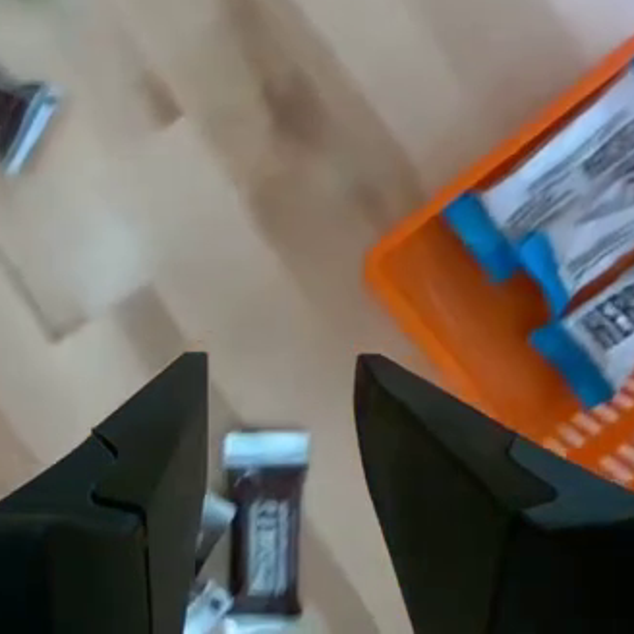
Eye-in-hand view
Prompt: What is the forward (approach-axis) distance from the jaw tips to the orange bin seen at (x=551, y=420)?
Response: 0.100 m

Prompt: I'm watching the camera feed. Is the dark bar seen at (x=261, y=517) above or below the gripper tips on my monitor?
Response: below

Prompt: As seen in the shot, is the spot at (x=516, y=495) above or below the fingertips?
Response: below

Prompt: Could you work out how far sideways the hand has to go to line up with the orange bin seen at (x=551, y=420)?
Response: right by 0.103 m

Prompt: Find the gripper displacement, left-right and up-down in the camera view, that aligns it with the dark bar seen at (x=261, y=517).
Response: left by 0.003 m, then down by 0.106 m

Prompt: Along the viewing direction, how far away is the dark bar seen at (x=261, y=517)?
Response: 0.231 m

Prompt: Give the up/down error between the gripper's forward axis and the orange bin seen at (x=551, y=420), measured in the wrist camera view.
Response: down by 0.071 m

